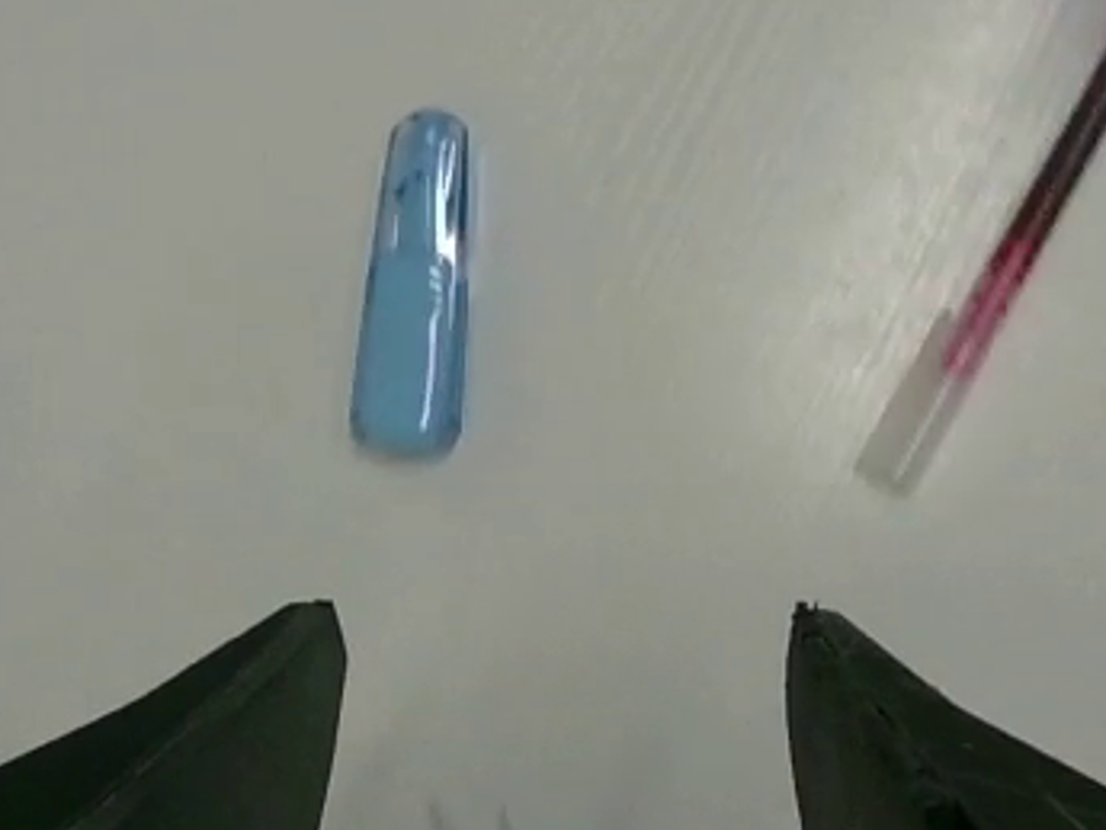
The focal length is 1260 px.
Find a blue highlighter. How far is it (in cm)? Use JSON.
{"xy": [408, 363], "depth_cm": 30.9}
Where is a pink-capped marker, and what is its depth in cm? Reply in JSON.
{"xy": [956, 347], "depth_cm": 30.4}
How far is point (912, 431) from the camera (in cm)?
30.7
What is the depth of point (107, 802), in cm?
8.8
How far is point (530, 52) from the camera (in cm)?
32.0
